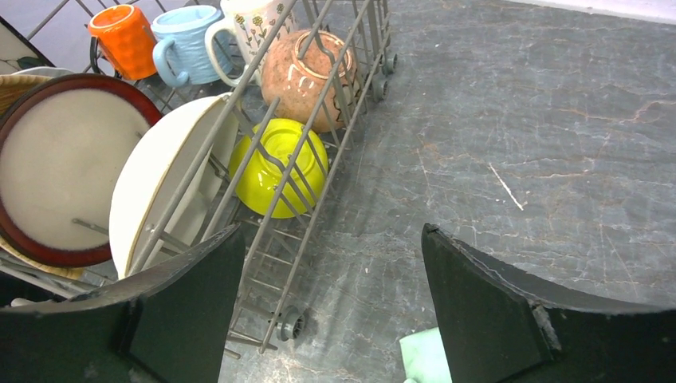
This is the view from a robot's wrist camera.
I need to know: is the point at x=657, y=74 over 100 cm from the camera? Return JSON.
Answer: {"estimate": false}
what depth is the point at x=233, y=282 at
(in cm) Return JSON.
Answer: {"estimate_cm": 13.3}
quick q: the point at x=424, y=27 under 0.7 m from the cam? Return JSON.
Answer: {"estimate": true}
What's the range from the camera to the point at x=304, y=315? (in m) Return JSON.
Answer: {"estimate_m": 0.383}
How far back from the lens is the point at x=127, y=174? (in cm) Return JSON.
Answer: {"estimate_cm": 24.0}
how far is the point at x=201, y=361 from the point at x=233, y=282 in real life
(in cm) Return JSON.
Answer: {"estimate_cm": 3.4}
